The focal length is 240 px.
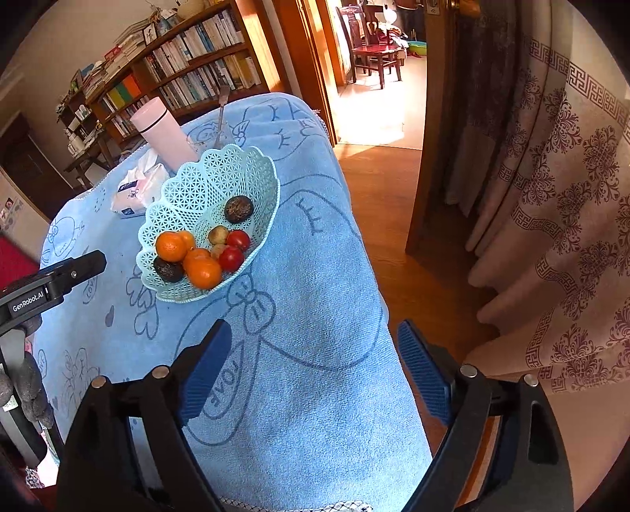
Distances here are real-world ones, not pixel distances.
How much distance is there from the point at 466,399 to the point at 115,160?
268.2cm

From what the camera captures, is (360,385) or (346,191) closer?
(360,385)

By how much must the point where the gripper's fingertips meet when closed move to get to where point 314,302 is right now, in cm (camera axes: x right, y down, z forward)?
(0.1, 0.3, 8.3)

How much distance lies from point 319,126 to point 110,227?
48.5cm

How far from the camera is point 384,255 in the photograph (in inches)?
38.87

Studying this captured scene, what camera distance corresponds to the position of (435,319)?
0.80 meters

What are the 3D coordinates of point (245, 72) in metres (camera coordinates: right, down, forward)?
(-0.322, -0.903, 0.888)

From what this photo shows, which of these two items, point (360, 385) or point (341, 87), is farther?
point (341, 87)

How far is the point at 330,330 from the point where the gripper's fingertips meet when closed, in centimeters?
7.2

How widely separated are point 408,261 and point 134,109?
206.2 centimetres

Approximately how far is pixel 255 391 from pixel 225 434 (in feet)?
0.21

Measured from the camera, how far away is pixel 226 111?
437 mm

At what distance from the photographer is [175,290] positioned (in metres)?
0.25

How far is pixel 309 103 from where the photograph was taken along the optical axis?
1.20 m

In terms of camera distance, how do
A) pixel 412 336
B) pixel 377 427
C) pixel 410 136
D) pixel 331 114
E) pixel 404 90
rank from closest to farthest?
pixel 412 336 < pixel 377 427 < pixel 331 114 < pixel 410 136 < pixel 404 90

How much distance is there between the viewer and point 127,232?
0.36m

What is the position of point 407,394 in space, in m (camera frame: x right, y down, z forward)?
(0.080, 0.114, 0.169)

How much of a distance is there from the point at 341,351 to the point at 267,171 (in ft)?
0.70

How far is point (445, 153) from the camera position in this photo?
0.67 m

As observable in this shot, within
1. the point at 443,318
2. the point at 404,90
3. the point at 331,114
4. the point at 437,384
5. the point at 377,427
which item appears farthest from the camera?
the point at 404,90

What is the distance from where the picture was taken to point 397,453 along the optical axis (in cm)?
14.4

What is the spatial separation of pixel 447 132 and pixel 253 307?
708 mm

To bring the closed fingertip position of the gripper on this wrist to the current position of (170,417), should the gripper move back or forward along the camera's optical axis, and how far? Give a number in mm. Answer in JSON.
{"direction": "back", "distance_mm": 80}

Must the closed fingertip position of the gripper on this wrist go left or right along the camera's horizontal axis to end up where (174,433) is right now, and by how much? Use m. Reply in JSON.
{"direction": "left", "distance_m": 0.038}

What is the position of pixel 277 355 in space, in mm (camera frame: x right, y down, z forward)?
(-33, 90, 213)

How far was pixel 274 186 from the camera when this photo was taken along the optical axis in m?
0.26

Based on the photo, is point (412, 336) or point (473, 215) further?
point (473, 215)
